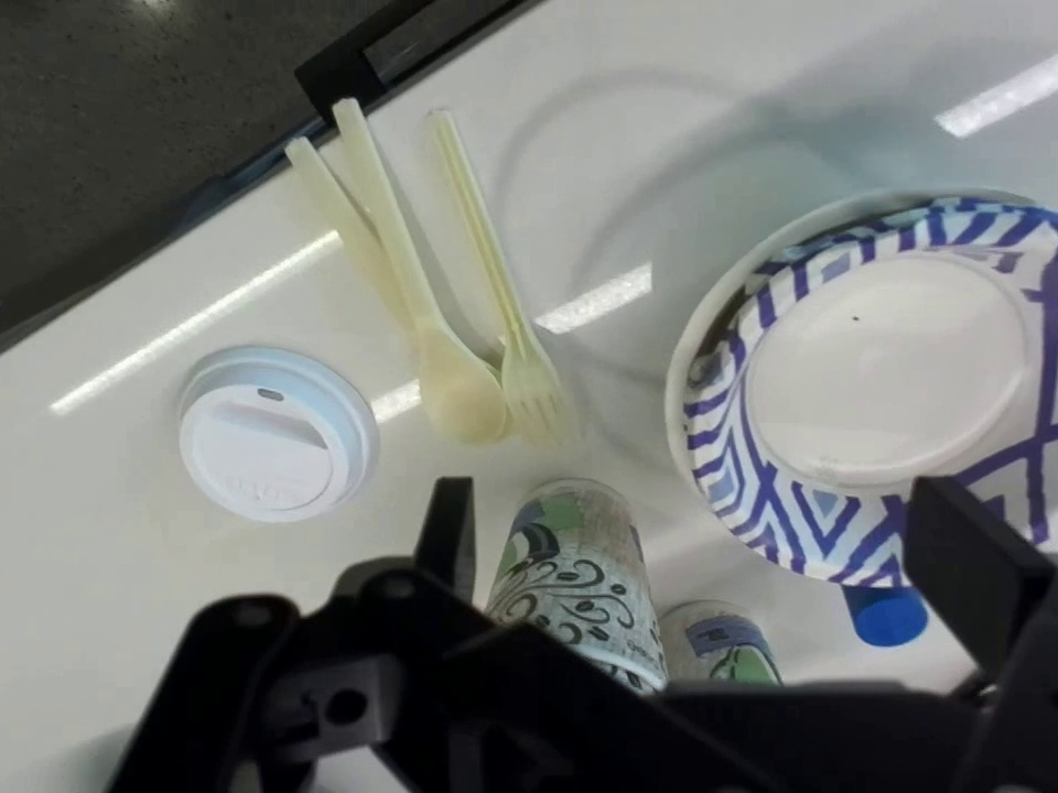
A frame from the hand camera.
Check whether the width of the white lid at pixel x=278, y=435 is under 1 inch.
no
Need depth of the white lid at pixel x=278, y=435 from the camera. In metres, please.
0.358 metres
